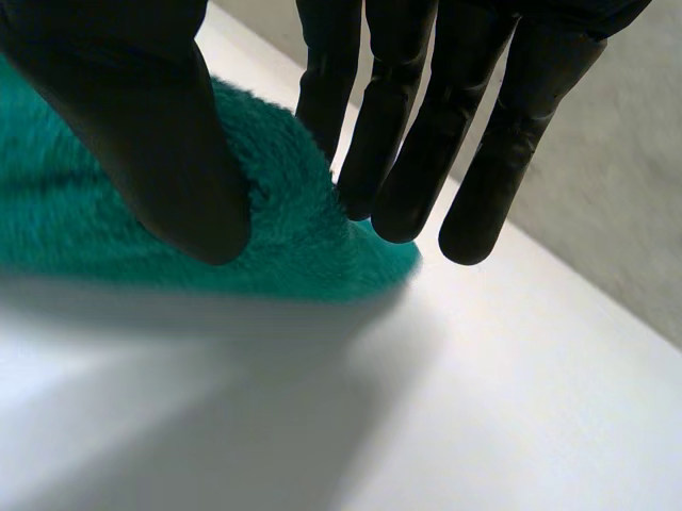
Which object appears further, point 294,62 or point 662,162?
point 294,62

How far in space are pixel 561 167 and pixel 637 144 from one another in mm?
86

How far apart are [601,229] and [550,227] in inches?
2.38

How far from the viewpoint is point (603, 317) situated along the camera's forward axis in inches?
18.79

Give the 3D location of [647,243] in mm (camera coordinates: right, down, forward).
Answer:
(386, -11, 518)

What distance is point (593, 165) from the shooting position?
534 mm

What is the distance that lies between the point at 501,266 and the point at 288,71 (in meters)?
0.458

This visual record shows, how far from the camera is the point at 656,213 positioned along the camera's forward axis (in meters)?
0.507

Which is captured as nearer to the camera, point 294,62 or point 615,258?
point 615,258

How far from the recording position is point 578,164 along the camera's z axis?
1.780 ft

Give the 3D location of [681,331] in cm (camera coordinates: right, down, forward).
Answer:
(42.7, 9.9, 51.6)

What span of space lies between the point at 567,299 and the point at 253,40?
64.0cm

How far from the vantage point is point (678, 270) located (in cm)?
50.6

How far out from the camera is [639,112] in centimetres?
49.8

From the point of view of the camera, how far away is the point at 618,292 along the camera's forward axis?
54.5 centimetres

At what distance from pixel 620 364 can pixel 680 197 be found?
0.764ft

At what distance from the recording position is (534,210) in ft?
1.907

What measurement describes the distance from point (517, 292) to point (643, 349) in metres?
0.180

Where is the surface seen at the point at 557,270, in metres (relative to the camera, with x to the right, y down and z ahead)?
(0.276, 0.024, 0.523)

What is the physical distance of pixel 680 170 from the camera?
0.487 m
